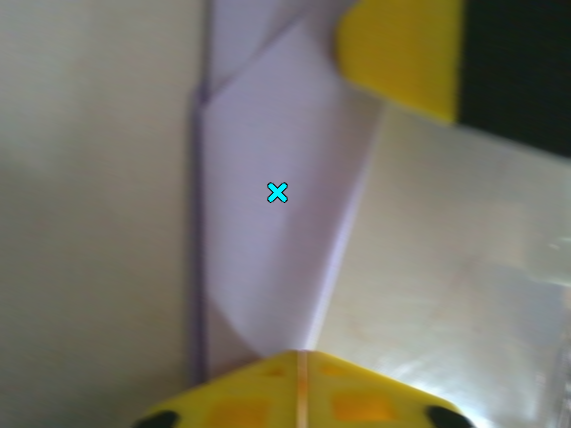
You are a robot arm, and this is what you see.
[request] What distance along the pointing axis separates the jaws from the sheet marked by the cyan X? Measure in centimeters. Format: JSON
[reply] {"answer_cm": 2.2}
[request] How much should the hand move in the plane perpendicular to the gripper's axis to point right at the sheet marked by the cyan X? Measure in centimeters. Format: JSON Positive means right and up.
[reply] {"right_cm": -0.6, "up_cm": 3.9}
